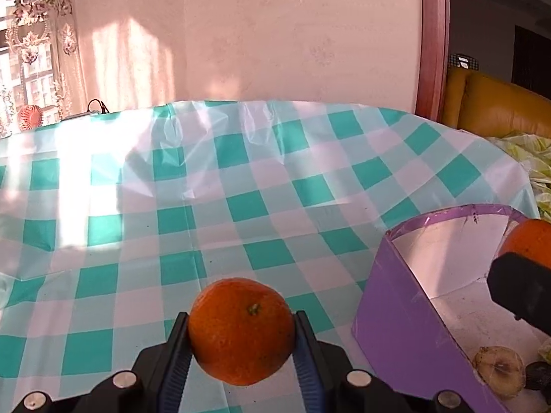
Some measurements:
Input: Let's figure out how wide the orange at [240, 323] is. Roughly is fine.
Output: 4 cm.
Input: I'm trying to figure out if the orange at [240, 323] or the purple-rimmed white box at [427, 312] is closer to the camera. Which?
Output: The orange.
